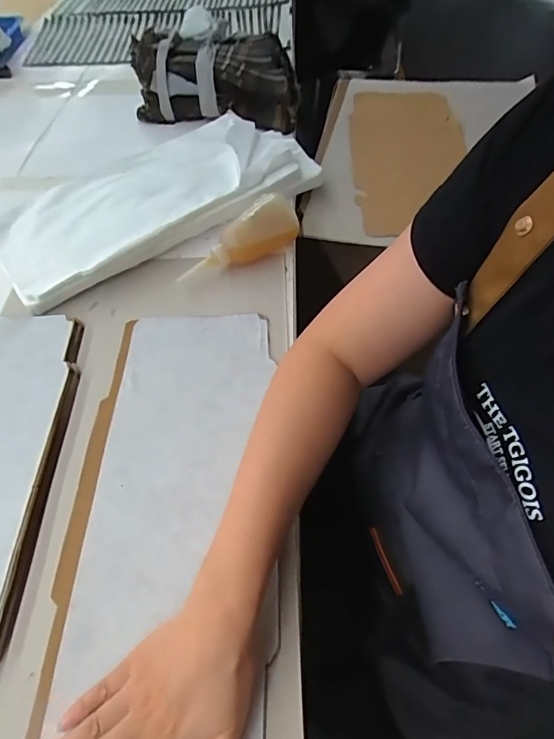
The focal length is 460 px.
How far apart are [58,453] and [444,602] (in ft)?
1.217

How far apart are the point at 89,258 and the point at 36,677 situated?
17.35 inches

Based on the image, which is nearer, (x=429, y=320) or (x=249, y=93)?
(x=429, y=320)

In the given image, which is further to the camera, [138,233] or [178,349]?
[138,233]

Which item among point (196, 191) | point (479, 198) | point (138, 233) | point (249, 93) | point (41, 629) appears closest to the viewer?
point (479, 198)

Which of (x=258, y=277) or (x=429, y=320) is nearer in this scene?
(x=429, y=320)

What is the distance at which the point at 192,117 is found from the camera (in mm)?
844

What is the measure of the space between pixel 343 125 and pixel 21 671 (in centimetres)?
91.3

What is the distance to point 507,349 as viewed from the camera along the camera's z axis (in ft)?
0.881

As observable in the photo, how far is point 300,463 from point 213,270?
1.053 ft

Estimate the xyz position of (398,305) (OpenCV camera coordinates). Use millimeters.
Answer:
(94, -50, 356)

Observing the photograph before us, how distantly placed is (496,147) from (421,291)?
101 millimetres

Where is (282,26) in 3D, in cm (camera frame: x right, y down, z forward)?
(1.2, -82.0, 110.4)

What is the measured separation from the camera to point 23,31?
3.663 feet

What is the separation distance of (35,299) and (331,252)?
404 millimetres

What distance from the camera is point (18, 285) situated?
22.46 inches

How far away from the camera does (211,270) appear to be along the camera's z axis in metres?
0.603

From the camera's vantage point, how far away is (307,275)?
2.254 feet

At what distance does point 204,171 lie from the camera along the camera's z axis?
0.683 meters

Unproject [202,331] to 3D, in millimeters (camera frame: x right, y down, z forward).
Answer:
(-88, -45, 550)

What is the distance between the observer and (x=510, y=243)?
0.884 ft

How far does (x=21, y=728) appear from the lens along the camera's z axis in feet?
1.125

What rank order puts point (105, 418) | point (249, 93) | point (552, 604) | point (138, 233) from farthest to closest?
point (249, 93)
point (138, 233)
point (105, 418)
point (552, 604)
